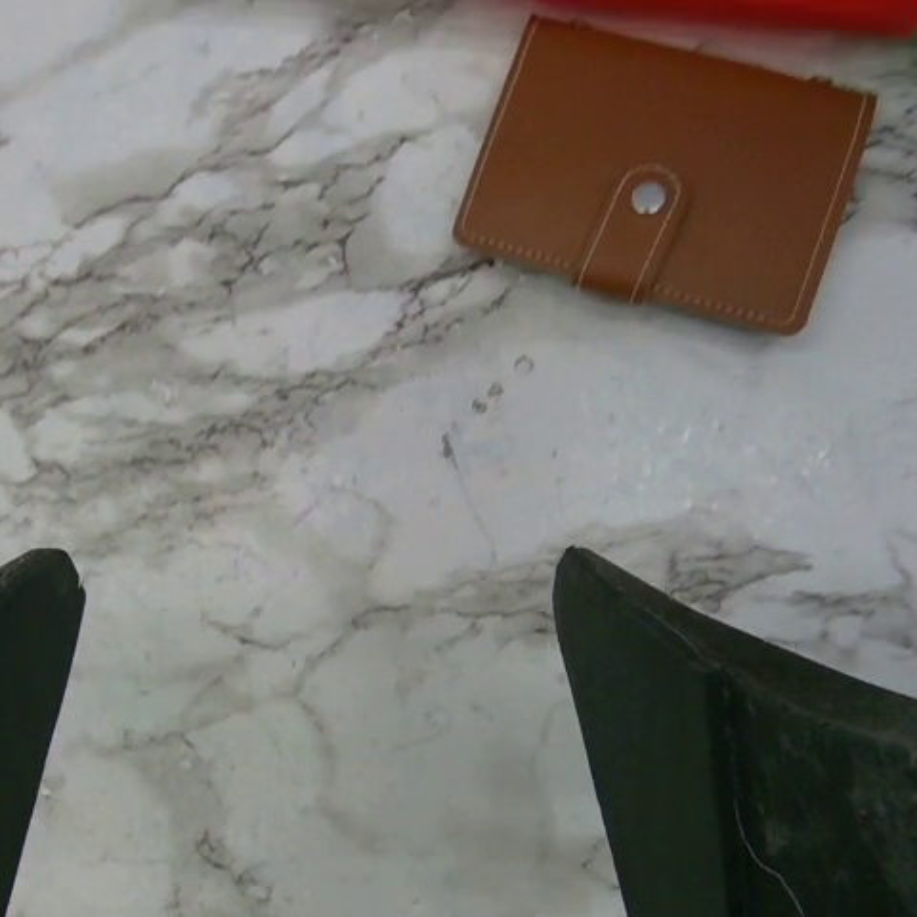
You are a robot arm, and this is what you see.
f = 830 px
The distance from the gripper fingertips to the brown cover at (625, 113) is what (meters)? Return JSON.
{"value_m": 0.182}
